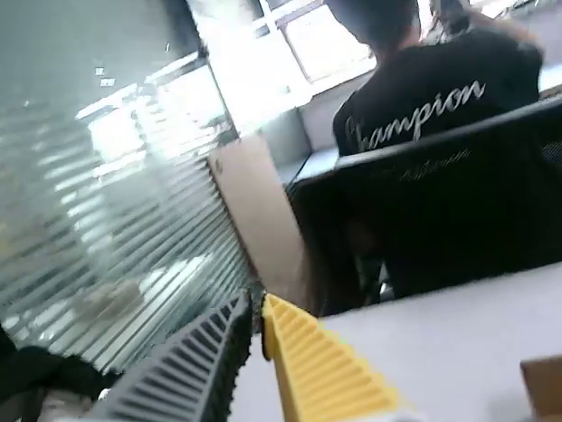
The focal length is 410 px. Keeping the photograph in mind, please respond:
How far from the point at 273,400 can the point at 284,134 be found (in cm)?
143.3

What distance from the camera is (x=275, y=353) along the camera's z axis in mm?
108

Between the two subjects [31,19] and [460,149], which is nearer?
[460,149]

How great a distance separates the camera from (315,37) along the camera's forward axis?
2.267 meters

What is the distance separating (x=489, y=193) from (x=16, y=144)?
805 millimetres

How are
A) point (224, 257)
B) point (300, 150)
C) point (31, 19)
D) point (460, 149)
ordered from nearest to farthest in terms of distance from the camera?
point (460, 149)
point (31, 19)
point (224, 257)
point (300, 150)

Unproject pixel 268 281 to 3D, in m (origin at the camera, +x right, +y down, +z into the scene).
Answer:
(-0.039, 0.217, 1.259)

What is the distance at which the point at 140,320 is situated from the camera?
33.45 inches

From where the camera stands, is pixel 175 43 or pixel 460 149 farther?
pixel 175 43

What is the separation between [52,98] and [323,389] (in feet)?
3.005

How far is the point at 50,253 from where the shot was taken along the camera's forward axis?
0.727 meters

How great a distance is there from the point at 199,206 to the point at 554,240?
0.819m

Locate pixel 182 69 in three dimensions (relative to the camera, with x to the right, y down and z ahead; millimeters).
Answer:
(-301, -432, 1257)

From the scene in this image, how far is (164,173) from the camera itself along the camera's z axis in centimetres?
104.5

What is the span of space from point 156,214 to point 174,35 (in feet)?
2.044

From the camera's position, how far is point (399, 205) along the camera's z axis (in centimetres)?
69.4

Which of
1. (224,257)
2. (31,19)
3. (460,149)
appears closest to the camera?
(460,149)

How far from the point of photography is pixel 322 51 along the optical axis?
228.4 cm

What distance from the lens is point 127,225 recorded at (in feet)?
2.931

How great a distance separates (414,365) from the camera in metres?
0.454

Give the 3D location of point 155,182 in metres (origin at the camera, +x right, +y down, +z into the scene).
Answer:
(-0.309, -0.070, 1.006)

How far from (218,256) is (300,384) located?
1.080m

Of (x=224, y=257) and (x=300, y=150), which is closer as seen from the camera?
(x=224, y=257)
